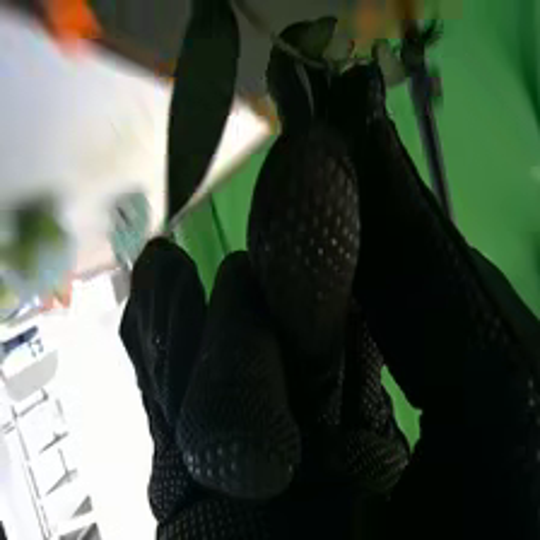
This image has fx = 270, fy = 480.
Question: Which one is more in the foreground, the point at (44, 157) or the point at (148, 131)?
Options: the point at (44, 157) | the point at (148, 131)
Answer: the point at (44, 157)

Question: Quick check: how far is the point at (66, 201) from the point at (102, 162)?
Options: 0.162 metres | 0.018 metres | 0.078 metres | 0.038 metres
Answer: 0.038 metres

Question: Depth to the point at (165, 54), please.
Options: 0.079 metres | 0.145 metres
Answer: 0.145 metres

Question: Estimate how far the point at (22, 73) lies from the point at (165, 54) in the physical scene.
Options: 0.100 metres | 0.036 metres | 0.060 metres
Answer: 0.060 metres

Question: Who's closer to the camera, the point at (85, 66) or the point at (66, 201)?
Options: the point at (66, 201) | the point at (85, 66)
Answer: the point at (85, 66)

